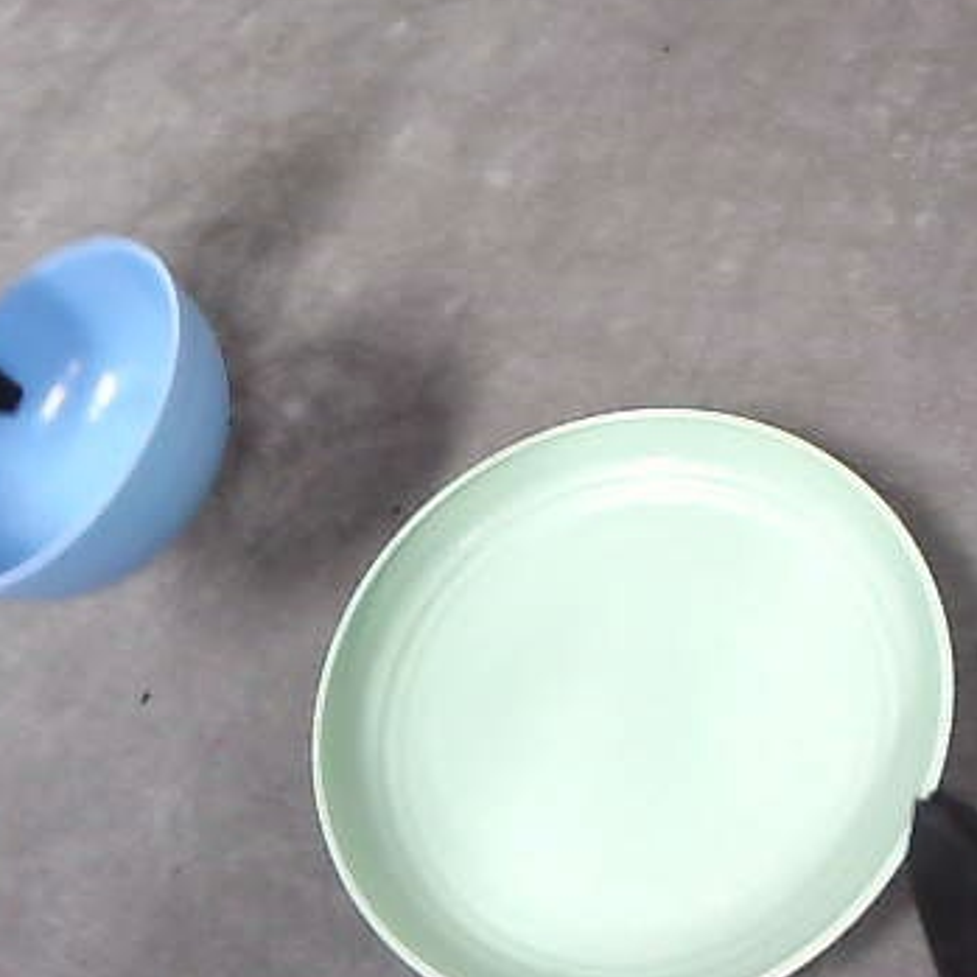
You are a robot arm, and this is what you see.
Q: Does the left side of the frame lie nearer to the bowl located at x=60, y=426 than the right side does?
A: yes
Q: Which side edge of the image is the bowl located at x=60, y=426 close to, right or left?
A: left
